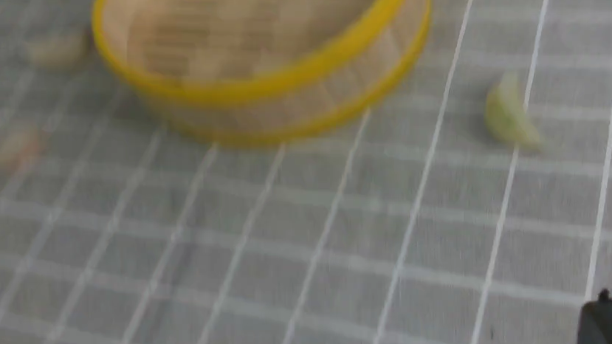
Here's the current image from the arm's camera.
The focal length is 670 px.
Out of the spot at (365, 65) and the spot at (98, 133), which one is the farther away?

The spot at (98, 133) is the more distant one.

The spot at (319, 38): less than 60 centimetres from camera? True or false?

True

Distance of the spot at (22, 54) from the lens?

That's 55.3 centimetres.

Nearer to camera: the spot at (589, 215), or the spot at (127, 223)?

The spot at (589, 215), I think.

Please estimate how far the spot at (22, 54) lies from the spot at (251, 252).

About 28.8 centimetres apart.

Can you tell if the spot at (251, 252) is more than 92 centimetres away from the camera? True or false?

False

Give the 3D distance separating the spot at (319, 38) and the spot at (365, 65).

Somewhere around 4.9 centimetres.

